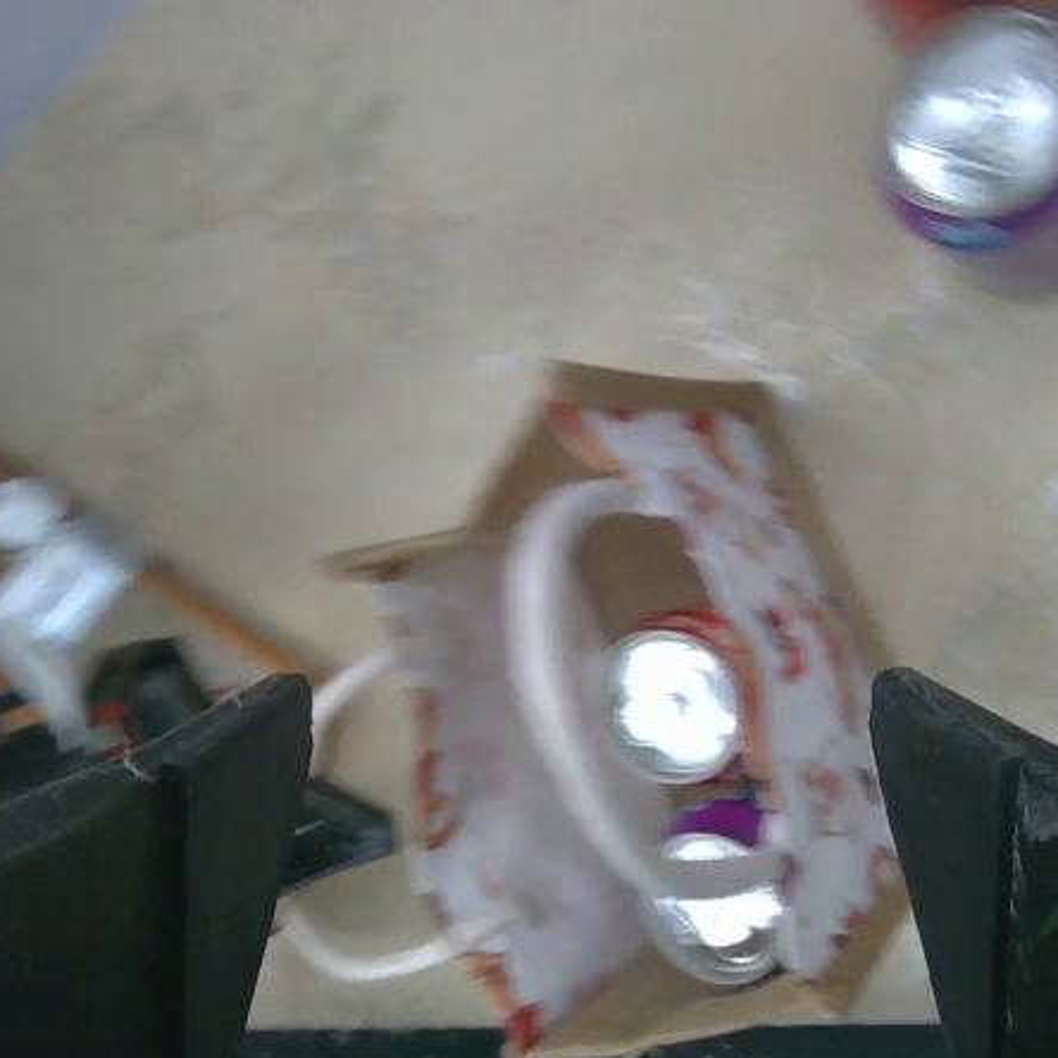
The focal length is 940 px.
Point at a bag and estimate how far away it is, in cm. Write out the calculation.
Position in the image: (646, 494)
Edge pixels: (541, 408), (609, 1055)
Size in pixels = √((609 − 541)² + (1055 − 408)²) = 651 px
Actual size ≈ 21.0 cm
Distance = focal length × actual size / size in pixels = 940 × 21.0 / 651 = 30.3 cm
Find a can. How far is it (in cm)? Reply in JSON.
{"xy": [1002, 172], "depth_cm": 25.6}
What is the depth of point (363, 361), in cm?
54.4
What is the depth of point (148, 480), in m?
0.664
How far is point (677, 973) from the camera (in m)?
0.347
